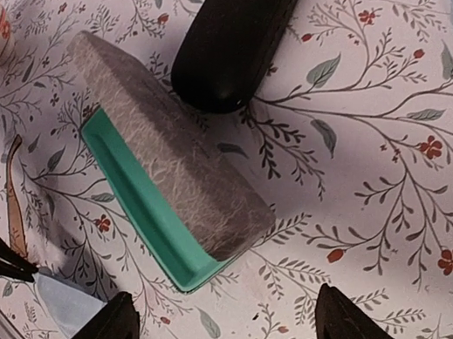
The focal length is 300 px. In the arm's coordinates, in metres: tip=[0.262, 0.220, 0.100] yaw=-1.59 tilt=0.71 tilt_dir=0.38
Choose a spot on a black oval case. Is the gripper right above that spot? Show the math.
Black oval case: pixel (237, 27)
Spot straight below the gripper: (274, 263)
Error right in the image ≈ -0.008 m
Error up in the image ≈ 0.149 m
Image right, in the arm's axes = (cos(yaw), sin(yaw)) = (cos(-1.59), sin(-1.59)) = (-0.019, -1.000)
Image up, in the arm's axes = (-sin(yaw), cos(yaw)) = (1.000, -0.019)
Move = error right * image right + error up * image up = -0.008 * (-0.019, -1.000) + 0.149 * (1.000, -0.019) = (0.149, 0.005) m
Goal = tip + move = (0.262, 0.220) + (0.149, 0.005) = (0.411, 0.225) m
Length of the move = sqrt(0.149^2 + 0.005^2) = 0.149 m
Lined up (within 0.02 m)? 0.149 >= 0.02, so no
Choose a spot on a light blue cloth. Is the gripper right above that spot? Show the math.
Light blue cloth: pixel (71, 308)
Spot straight below the gripper: (274, 263)
Error right in the image ≈ -0.147 m
Error up in the image ≈ -0.041 m
Image right, in the arm's axes = (cos(yaw), sin(yaw)) = (cos(-1.59), sin(-1.59)) = (-0.019, -1.000)
Image up, in the arm's axes = (-sin(yaw), cos(yaw)) = (1.000, -0.019)
Move = error right * image right + error up * image up = -0.147 * (-0.019, -1.000) + (-0.041) * (1.000, -0.019) = (-0.038, 0.148) m
Goal = tip + move = (0.262, 0.220) + (-0.038, 0.148) = (0.224, 0.368) m
Length of the move = sqrt((-0.038)^2 + 0.148^2) = 0.153 m
Lined up (within 0.02 m)? 0.153 >= 0.02, so no
